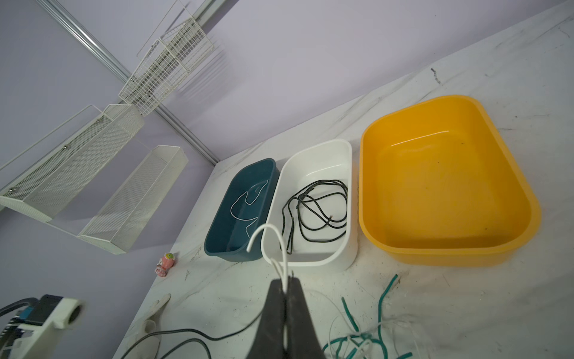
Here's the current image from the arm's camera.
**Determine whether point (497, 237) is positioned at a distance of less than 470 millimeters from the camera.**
Yep.

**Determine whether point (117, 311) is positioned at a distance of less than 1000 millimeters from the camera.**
Yep.

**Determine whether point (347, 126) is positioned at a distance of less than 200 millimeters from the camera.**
Nope.

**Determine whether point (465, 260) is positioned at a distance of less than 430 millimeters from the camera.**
Yep.

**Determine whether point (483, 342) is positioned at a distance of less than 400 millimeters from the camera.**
Yep.

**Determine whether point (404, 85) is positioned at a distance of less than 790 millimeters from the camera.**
Yep.

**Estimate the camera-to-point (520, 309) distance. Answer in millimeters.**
About 194 millimeters.

